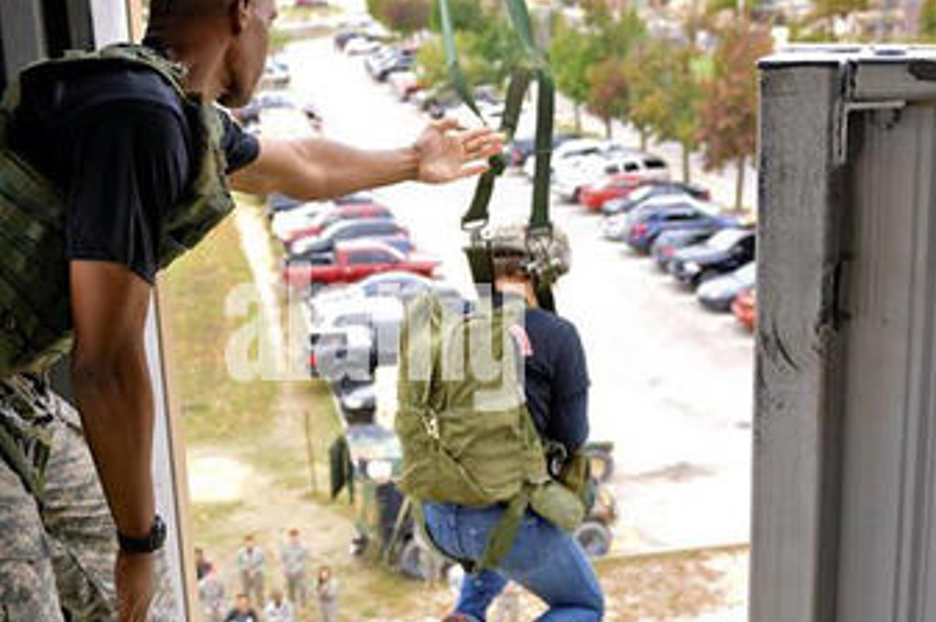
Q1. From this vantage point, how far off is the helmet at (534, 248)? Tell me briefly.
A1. About 4.79m from the camera.

